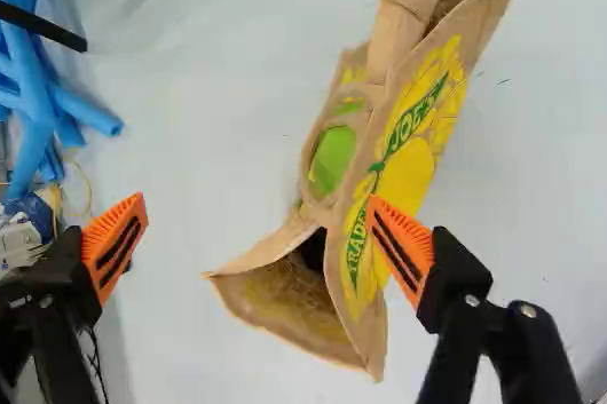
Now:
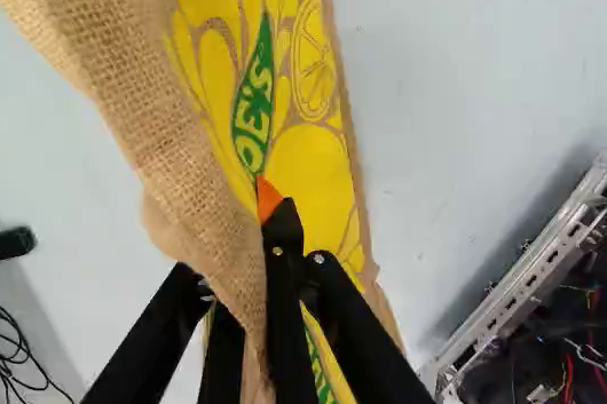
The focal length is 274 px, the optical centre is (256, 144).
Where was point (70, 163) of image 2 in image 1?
[174, 202]
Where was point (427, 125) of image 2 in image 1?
[513, 211]
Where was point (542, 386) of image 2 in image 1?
out of view
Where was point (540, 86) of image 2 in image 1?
out of view
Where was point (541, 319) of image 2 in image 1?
out of view
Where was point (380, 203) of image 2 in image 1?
hidden
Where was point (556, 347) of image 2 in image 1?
out of view
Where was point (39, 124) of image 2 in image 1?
[158, 168]
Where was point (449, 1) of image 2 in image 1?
[531, 96]
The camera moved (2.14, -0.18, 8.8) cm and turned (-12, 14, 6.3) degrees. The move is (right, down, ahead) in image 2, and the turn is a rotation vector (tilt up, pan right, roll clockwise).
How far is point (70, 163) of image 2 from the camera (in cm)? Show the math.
In image 1: (174, 202)
Lens distortion: small
Without the rotation = (174, 202) rotated by (12, -14, -6.3) degrees = (102, 160)
Parallax in x = 102 - 70 = 32 px
Pixels from centre = 102 - 256 = -154 px
Depth = (focal length * move right - pixels from centre * move ahead) / parallax = (274 * 2.14 - (-154) * 8.8) / 32 = (586.36 - (-1355.2)) / 32 = 1941.56 / 32 = 60.7 cm
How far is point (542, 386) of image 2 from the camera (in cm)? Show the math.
In image 1: out of view, so can't triangulate
Depth ≈ 38.8 cm
